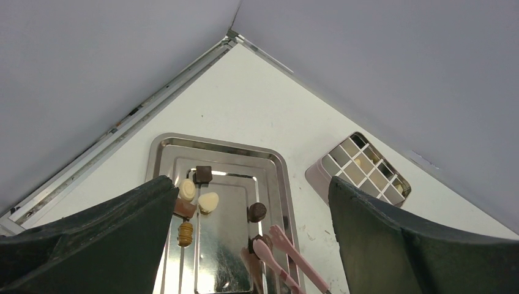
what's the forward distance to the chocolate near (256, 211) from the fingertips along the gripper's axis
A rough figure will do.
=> 12 cm
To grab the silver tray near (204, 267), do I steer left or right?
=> left
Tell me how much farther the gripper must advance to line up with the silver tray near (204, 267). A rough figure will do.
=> 3 cm
